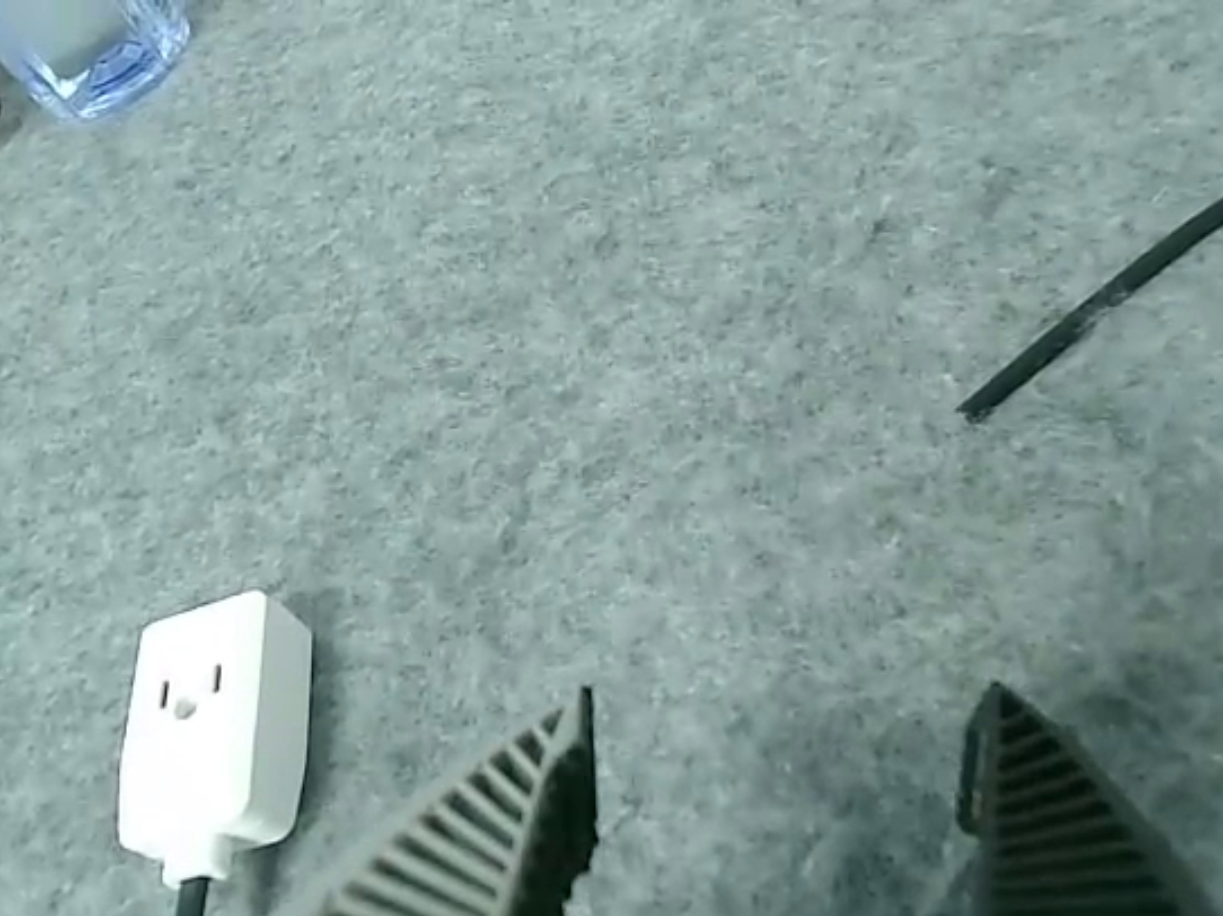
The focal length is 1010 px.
* **the white plug at [217, 727] span:** 0.05 meters
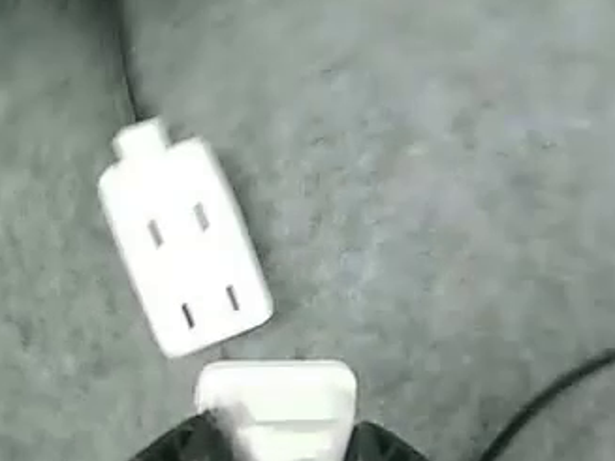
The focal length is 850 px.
* **the plug at [170, 206] span:** 0.06 meters
